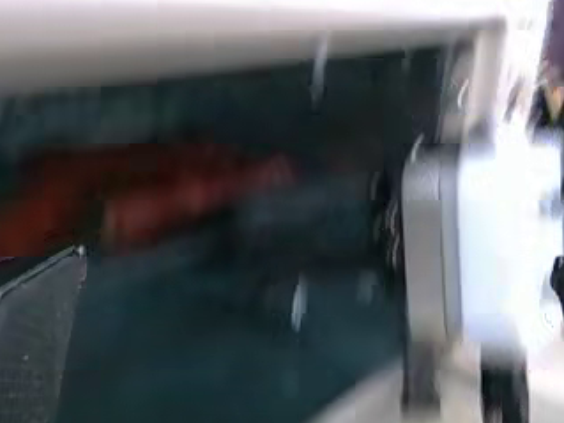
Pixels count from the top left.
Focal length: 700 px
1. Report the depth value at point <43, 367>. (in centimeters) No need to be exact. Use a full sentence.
From the viewpoint of this photo, point <43, 367> is 8 centimeters away.
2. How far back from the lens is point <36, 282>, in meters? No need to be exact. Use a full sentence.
From the viewpoint of this photo, point <36, 282> is 0.08 meters away.
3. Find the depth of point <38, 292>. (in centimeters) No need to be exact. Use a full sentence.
The range from the camera to point <38, 292> is 8 centimeters.
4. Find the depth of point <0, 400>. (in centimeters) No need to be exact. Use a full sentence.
The z-distance from the camera to point <0, 400> is 7 centimeters.
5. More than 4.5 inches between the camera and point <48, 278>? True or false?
false
